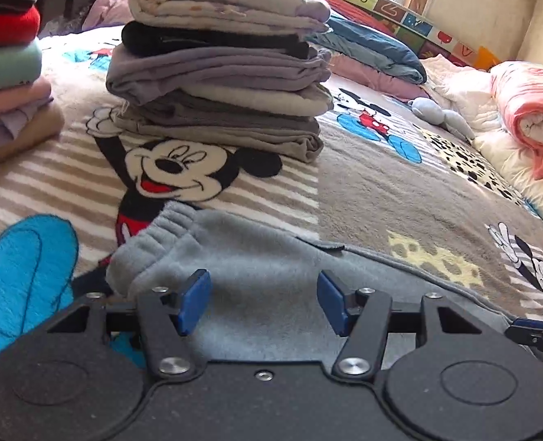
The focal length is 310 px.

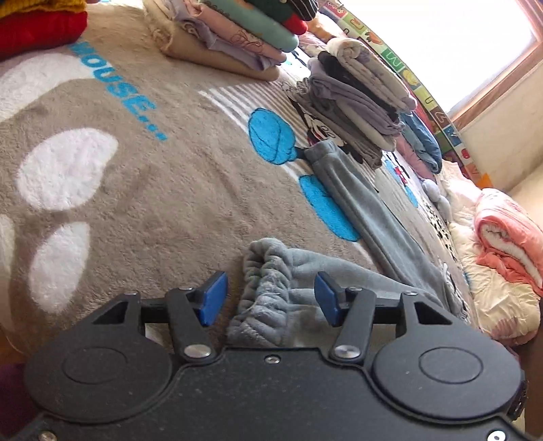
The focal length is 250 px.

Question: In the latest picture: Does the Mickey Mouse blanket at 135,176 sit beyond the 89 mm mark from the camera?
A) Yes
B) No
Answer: A

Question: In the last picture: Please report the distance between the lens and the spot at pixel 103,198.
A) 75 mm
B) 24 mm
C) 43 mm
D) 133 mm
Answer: D

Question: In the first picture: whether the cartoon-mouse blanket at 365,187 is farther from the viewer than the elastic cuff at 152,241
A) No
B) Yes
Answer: B

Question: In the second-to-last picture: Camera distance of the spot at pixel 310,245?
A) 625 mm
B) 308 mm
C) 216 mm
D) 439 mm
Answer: C

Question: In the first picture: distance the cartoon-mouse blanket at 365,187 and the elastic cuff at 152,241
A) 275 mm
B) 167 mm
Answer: A

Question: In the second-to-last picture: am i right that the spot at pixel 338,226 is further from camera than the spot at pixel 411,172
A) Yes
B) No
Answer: B

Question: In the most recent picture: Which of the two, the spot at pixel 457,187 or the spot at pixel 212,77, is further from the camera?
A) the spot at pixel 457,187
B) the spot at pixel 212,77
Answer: A

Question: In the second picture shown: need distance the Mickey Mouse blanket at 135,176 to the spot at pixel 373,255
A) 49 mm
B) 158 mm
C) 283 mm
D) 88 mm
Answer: C

